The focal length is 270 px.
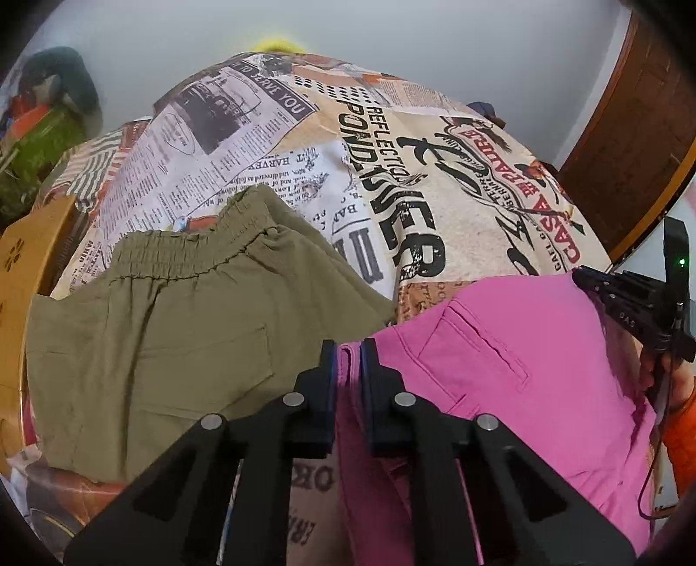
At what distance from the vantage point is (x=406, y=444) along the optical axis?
2.57 inches

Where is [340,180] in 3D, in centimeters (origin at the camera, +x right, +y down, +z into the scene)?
(-0.9, -9.7, 24.7)

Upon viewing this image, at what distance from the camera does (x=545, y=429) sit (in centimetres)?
10.3

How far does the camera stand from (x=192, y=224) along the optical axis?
237 mm

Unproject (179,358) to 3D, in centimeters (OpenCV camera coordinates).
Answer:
(-12.3, 5.6, 15.8)

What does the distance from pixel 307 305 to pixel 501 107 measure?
1744 mm

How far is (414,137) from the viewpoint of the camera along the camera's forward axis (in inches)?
12.85

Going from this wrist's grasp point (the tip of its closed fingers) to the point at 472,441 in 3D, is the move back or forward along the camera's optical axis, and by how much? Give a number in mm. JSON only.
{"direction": "back", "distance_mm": 68}

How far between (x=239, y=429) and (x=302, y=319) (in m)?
0.104

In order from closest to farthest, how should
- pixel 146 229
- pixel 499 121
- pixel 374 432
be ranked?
pixel 374 432 < pixel 146 229 < pixel 499 121

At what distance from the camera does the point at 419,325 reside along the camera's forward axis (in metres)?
0.128

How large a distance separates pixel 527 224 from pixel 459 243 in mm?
152

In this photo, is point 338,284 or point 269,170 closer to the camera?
point 338,284

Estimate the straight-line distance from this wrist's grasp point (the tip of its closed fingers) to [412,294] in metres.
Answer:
0.045

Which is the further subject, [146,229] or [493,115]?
[493,115]

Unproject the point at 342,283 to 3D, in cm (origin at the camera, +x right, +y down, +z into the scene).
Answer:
(-0.4, 0.1, 15.8)

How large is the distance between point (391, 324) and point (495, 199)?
0.232 metres

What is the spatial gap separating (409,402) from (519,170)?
38.0 centimetres

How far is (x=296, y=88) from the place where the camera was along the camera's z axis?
28.8 centimetres

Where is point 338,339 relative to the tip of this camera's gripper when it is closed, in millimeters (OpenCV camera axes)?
(-6, -2, 18)

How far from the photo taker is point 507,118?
1244 mm

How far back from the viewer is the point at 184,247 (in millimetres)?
206

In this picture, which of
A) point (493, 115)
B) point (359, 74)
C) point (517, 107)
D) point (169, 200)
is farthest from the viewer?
point (517, 107)

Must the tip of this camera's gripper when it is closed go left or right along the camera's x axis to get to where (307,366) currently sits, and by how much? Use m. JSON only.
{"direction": "left", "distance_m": 0.025}

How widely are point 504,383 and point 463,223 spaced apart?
11.9 cm

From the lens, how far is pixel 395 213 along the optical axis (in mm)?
180

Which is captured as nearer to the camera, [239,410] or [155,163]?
[239,410]
